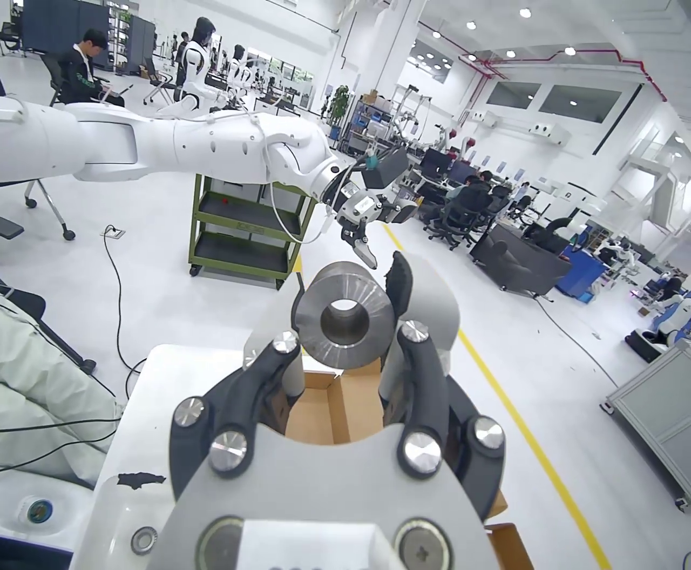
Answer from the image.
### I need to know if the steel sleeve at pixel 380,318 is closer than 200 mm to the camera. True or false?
true

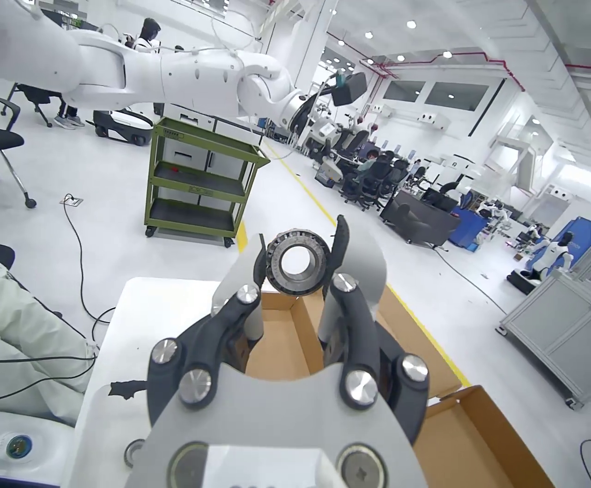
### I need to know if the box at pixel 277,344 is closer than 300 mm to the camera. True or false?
false

